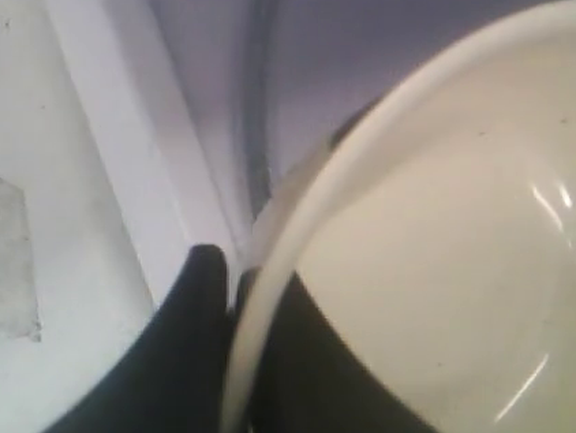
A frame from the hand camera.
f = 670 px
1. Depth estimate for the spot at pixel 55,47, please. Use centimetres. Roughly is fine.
20 cm
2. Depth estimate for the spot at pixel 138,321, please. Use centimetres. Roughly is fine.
21 cm
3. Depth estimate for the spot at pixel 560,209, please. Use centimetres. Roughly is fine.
17 cm
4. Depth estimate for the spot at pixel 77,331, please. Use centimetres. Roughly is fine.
20 cm
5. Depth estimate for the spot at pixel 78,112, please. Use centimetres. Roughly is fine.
20 cm
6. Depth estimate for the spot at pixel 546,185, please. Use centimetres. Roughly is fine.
16 cm
